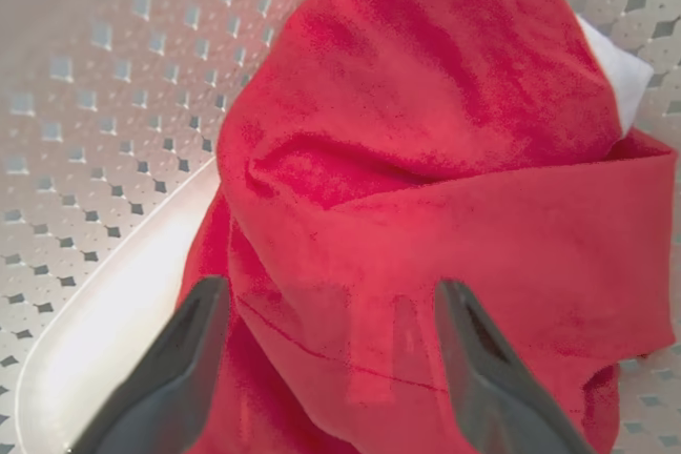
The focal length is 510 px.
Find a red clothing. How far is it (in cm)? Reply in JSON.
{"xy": [422, 221], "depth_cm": 15.7}
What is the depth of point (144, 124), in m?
0.148
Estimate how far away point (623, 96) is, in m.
0.172
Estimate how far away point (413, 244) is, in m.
0.157
